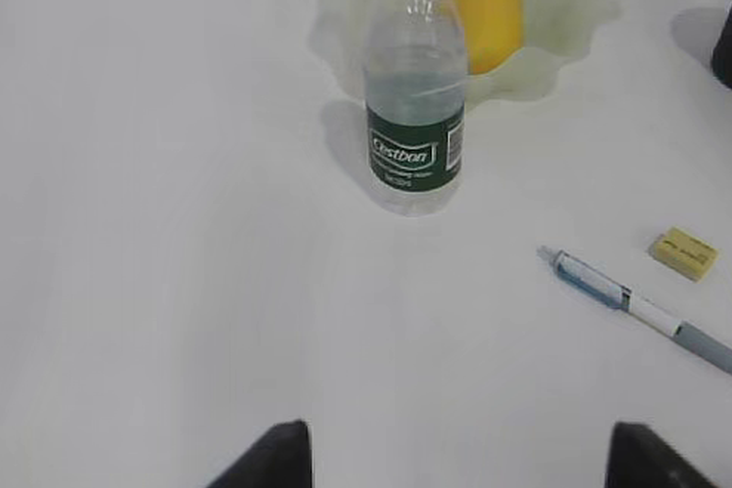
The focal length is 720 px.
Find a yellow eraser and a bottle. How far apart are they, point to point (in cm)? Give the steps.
Yellow eraser: at (682, 252), depth ≈ 44.6 cm
Bottle: at (416, 52), depth ≈ 38.5 cm
Difference in the image plane ≈ 19.1 cm
Depth difference = 44.6 - 38.5 = 6.1 cm
Straight-line distance = sqrt(difference in the image plane^2 + depth difference^2) = sqrt(19.1^2 + 6.1^2) = 20.1 cm
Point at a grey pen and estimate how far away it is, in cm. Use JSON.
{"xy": [570, 269], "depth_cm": 44.2}
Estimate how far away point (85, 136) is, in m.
0.511
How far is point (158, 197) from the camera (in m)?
0.477
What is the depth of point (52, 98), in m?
0.534
